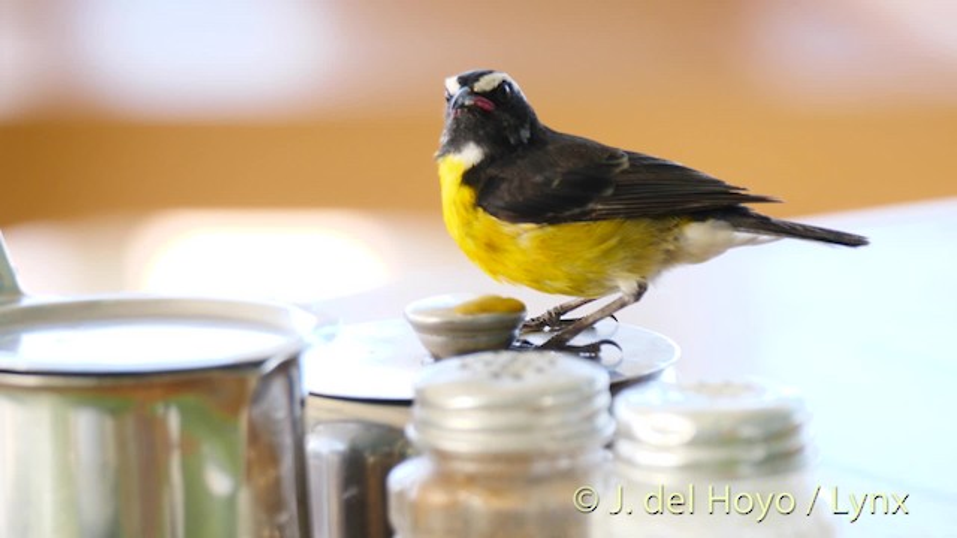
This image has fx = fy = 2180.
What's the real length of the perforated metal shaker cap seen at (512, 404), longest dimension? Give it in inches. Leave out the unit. 1.6
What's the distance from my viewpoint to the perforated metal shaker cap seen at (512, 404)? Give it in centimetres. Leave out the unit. 45.1
